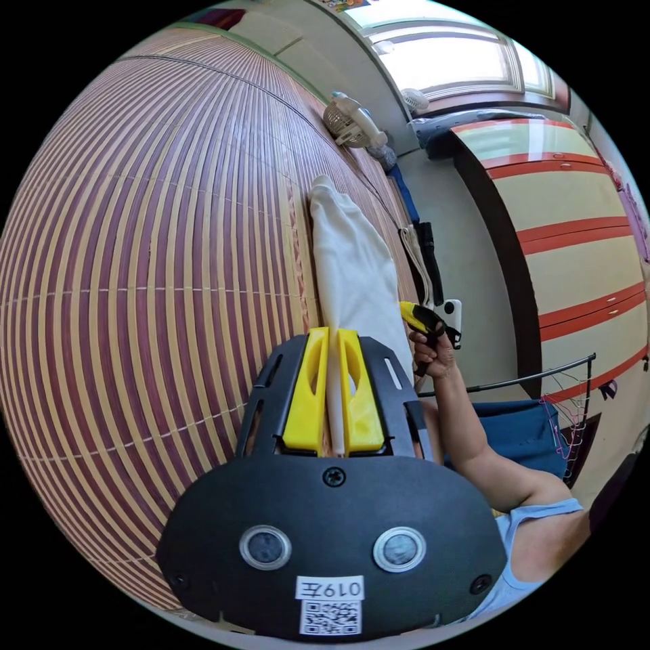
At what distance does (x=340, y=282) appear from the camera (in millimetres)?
225

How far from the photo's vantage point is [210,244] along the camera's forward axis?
0.111m

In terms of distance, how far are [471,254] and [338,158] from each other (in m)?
1.481

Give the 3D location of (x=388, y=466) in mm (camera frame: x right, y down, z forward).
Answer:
(18, 42, 47)

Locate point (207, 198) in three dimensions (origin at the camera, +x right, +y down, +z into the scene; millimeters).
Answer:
(-94, -101, 108)

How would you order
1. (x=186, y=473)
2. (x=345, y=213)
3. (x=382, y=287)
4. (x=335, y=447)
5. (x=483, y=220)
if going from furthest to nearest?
(x=483, y=220), (x=382, y=287), (x=345, y=213), (x=335, y=447), (x=186, y=473)

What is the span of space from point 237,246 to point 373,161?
1556mm

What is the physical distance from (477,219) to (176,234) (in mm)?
1981

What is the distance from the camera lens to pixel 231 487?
0.132 feet

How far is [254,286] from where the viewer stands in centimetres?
14.0

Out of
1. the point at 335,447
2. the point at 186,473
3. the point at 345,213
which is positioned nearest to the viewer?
the point at 186,473

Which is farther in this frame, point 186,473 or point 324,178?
point 324,178

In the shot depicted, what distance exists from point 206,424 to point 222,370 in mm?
36

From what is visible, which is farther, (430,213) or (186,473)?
(430,213)

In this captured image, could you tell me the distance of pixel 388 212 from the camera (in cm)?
79.2

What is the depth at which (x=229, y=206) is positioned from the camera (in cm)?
12.4

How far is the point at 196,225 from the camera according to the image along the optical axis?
10.2 centimetres

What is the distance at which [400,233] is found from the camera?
33.28 inches

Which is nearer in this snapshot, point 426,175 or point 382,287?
point 382,287

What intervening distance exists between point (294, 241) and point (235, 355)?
135 mm

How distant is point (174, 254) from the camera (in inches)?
3.52

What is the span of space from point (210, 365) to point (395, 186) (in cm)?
185.3

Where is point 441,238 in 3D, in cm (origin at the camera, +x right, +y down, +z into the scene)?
(99.6, -80.7, 140.3)
